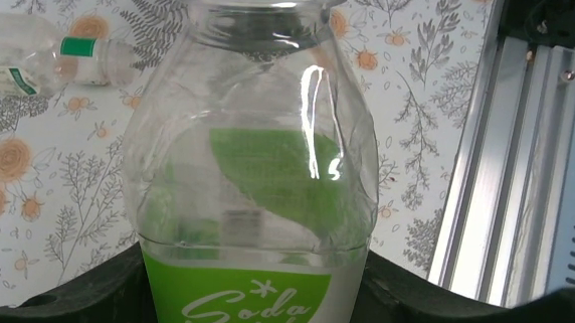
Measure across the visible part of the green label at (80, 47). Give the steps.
Actual span ≈ 2.8 cm
Edge pixels: (61, 46), (94, 48)
Span in pixels = sqrt((94 - 61)^2 + (48 - 46)^2) = 33 px
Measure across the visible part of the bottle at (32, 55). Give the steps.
Actual span ≈ 6.9 cm
Edge pixels: (31, 94), (35, 15)
Span in pixels = sqrt((35 - 31)^2 + (94 - 15)^2) = 79 px
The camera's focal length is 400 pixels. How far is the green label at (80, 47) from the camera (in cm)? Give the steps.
Depth = focal length * actual span / span in pixels = 400 * 2.8 / 33 = 33.9 cm
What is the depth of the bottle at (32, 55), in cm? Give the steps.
Depth = focal length * actual span / span in pixels = 400 * 6.9 / 79 = 34.9 cm
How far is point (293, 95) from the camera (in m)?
0.077
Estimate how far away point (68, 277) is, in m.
0.328
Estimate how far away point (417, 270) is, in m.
0.317
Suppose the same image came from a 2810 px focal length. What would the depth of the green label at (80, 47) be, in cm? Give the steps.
Depth = focal length * actual span / span in pixels = 2810 * 2.8 / 33 = 238.4 cm
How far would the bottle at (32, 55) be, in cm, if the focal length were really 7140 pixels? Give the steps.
Depth = focal length * actual span / span in pixels = 7140 * 6.9 / 79 = 623.6 cm
